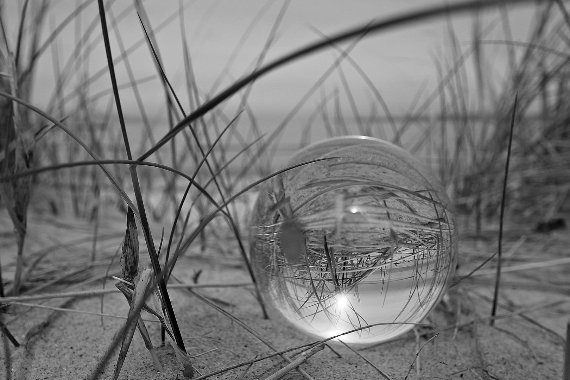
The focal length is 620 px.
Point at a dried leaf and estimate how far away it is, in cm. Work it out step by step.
Position in the image: (130, 249)
Edges: (129, 282), (130, 207)
Span in pixels = √((130 - 129)² + (282 - 207)²) = 75 px
True span ≈ 2.5 cm
Depth = focal length × true span / span in pixels = 620 × 2.5 / 75 = 20.7 cm
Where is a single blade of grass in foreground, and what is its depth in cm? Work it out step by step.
Position in the image: (502, 212)
Edges: (492, 325), (515, 94)
Span in pixels = √((515 - 492)² + (325 - 94)²) = 232 px
True span ≈ 10.5 cm
Depth = focal length × true span / span in pixels = 620 × 10.5 / 232 = 28.1 cm
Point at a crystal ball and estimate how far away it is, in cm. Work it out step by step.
Position in the image: (354, 240)
Edges: (251, 221), (455, 259)
Span in pixels = √((455 - 251)² + (259 - 221)²) = 208 px
True span ≈ 8.1 cm
Depth = focal length × true span / span in pixels = 620 × 8.1 / 208 = 24.1 cm
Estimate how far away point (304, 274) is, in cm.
23.9
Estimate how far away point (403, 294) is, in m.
0.24
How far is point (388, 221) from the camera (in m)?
0.23
